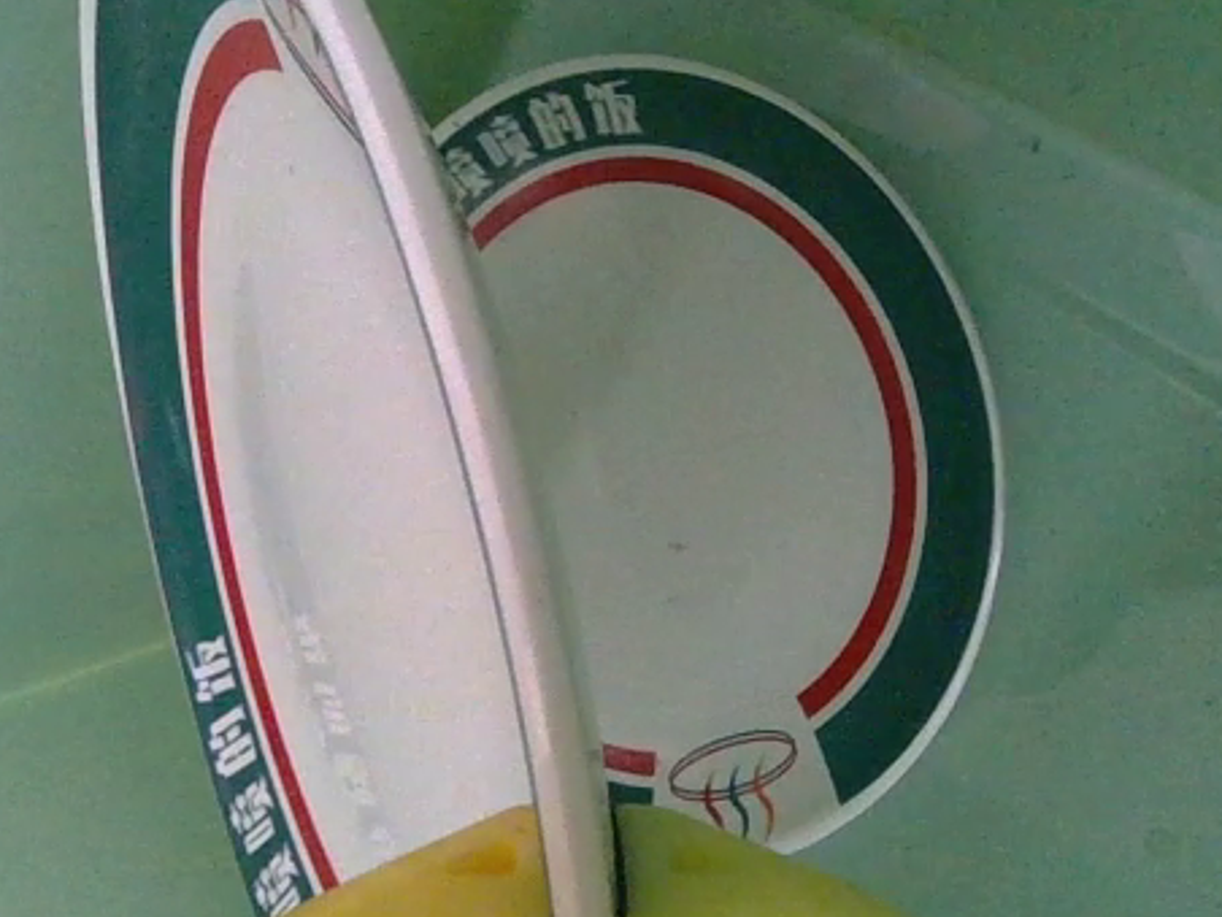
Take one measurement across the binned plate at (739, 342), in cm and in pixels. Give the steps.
Actual span ≈ 15.6 cm
Opposite edges: (659, 61), (859, 808)
Apparent span = √((859 - 659)² + (808 - 61)²) = 773 px
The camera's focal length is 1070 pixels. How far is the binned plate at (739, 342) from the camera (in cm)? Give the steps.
Distance from the camera = focal length × actual span / apparent span = 1070 × 15.6 / 773 = 21.6 cm
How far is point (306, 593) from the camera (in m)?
0.17
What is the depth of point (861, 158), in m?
0.21
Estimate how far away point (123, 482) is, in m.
0.27
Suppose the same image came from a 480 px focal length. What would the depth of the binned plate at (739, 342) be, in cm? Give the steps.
Distance from the camera = focal length × actual span / apparent span = 480 × 15.6 / 773 = 9.7 cm
